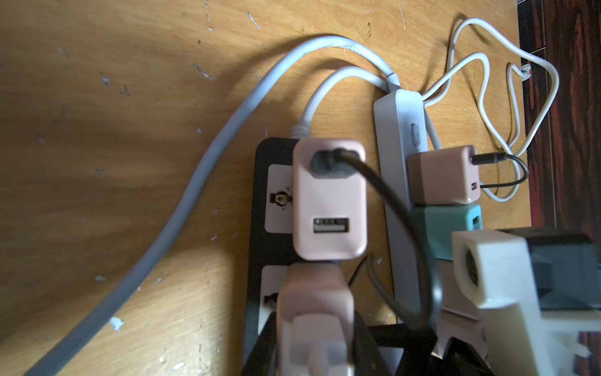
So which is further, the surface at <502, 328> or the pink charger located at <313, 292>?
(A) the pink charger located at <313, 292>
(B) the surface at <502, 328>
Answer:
(B)
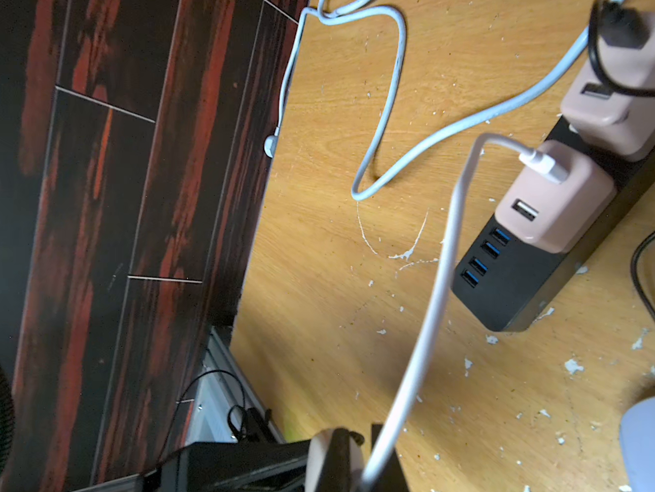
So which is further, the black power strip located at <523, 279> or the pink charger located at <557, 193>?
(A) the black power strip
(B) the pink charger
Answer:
(A)
